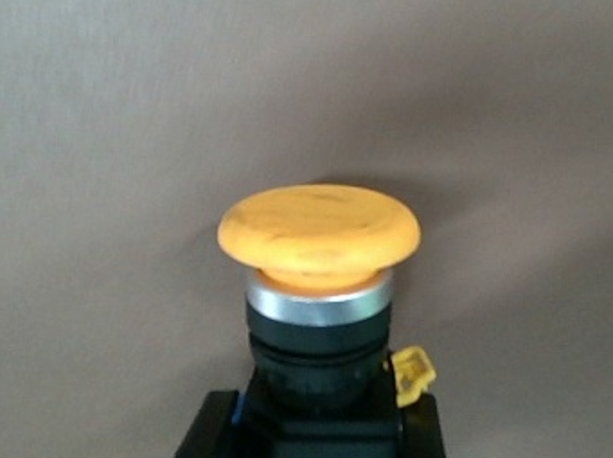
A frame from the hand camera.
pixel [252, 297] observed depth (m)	0.140
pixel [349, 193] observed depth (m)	0.149
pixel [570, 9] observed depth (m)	0.152
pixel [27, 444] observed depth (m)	0.196
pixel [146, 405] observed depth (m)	0.190
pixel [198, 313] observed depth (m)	0.181
